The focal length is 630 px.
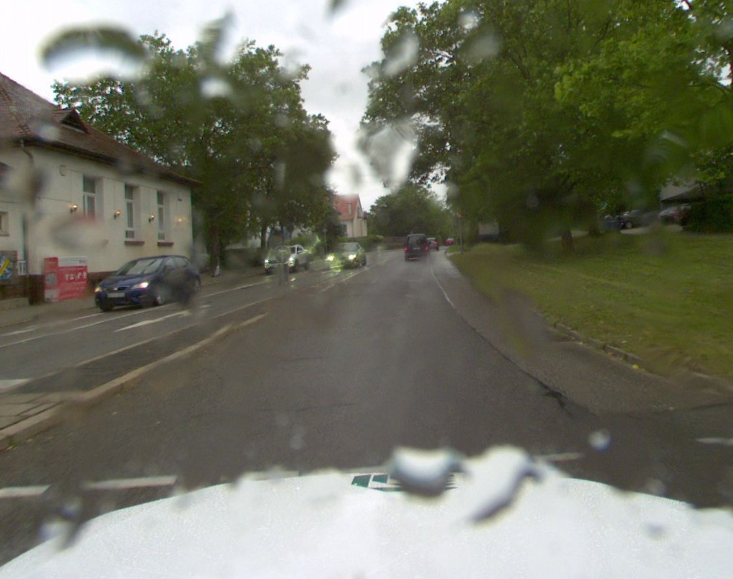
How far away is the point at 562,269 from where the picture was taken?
20.2 m

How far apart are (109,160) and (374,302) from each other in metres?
14.8

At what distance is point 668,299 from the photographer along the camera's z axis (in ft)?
36.5

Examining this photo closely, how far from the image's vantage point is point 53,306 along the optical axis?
2026cm

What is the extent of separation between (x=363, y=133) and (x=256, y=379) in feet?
77.7

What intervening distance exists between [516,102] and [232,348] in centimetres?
1649

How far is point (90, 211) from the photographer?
24.9 metres

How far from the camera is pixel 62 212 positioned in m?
22.2

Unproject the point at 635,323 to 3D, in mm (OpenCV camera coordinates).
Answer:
(3982, 476, 9154)

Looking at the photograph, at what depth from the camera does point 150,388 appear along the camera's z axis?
675cm

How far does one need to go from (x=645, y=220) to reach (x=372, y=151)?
1398 inches

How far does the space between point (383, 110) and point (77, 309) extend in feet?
50.3

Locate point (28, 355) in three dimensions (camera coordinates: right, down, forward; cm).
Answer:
(-521, 98, 1005)

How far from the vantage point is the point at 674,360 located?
22.5 ft

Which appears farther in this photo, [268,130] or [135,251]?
[268,130]

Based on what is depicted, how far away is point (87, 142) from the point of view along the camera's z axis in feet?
87.0

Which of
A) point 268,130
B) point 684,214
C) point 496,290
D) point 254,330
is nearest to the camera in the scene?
point 254,330

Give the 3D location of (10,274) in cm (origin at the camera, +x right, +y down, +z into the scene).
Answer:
(-1079, -49, 1958)

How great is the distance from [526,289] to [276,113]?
24.7 metres

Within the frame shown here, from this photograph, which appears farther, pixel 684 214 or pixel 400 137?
pixel 684 214

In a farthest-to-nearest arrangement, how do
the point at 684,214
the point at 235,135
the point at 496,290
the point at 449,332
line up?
1. the point at 684,214
2. the point at 235,135
3. the point at 496,290
4. the point at 449,332

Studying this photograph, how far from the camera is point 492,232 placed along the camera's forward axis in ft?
157

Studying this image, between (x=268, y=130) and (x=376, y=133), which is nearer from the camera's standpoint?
(x=376, y=133)
